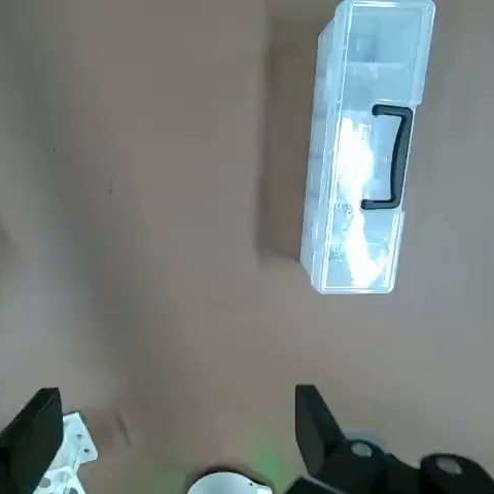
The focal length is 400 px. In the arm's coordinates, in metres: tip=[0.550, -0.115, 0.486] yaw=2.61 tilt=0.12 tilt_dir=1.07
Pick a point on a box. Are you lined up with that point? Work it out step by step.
Box: at (366, 201)
Where the gripper would land: (198, 213)
Offset right in the image ~ 0.215 m
Offset up in the image ~ 0.030 m
Image right, in the arm's axes = (cos(yaw), sin(yaw)) = (cos(2.61), sin(2.61)) = (-0.862, 0.507)
Image up, in the arm's axes = (-sin(yaw), cos(yaw)) = (-0.507, -0.862)
Move = offset right * image right + offset up * image up = 0.215 * (-0.862, 0.507) + 0.030 * (-0.507, -0.862) = (-0.201, 0.083) m
Target = tip + move = (0.550, -0.115) + (-0.201, 0.083) = (0.349, -0.032) m
Length of the move = sqrt((-0.201)**2 + 0.083**2) = 0.217 m
Lined up (within 0.02 m)? 0.217 >= 0.02, so no
